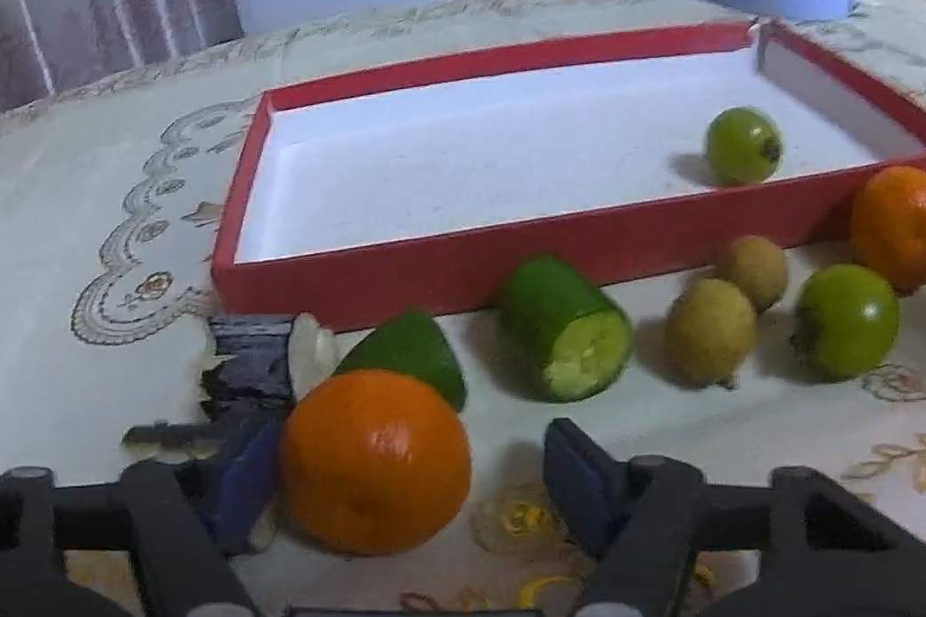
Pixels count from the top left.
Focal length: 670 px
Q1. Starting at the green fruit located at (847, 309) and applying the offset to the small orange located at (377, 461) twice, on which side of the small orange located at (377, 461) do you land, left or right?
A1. Left

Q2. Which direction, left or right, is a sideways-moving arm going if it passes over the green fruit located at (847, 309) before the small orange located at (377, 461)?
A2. Left

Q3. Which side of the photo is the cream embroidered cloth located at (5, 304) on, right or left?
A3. Left

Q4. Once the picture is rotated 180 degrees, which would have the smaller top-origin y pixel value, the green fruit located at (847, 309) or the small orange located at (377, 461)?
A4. The small orange

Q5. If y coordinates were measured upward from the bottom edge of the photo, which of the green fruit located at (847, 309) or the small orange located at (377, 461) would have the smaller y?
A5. The small orange

